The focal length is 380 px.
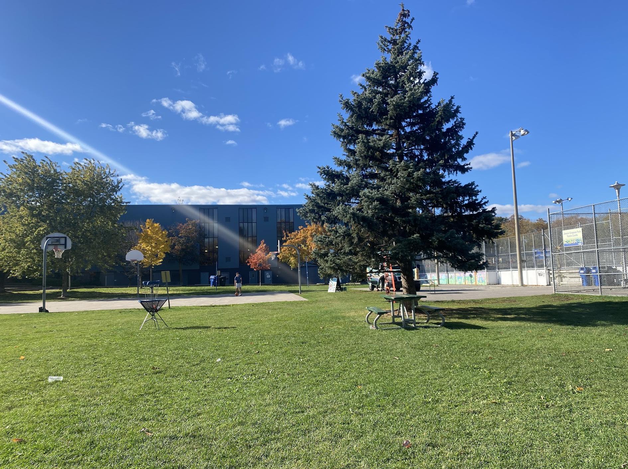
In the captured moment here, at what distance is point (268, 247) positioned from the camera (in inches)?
2378

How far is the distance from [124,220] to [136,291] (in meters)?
26.1

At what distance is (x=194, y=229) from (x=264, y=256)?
11.9 m

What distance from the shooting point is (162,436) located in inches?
130

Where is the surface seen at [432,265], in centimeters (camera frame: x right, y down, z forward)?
(1267, 328, 4056)

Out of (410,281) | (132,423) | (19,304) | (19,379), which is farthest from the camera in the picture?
(19,304)

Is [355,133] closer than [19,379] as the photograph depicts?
No

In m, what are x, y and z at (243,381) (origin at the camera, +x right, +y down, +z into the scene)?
(-0.92, 1.91, 4.95)

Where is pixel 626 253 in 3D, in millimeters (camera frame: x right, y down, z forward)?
(14163, 882, 17250)

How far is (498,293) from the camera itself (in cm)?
2073

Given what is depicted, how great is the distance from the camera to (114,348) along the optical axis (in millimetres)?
7281

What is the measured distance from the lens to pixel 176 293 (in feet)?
103

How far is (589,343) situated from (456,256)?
4.60 metres

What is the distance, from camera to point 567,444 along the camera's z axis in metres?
3.04

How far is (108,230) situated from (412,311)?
91.8 feet

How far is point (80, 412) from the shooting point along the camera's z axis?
3.90m

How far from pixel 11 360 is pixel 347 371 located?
18.6 feet

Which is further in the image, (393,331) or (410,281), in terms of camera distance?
(410,281)

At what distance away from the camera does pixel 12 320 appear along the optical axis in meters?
13.6

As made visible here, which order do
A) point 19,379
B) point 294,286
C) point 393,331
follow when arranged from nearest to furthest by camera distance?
point 19,379 < point 393,331 < point 294,286

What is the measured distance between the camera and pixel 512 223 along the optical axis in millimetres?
61344

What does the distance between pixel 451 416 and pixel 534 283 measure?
27402 millimetres

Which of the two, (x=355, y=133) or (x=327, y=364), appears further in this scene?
(x=355, y=133)
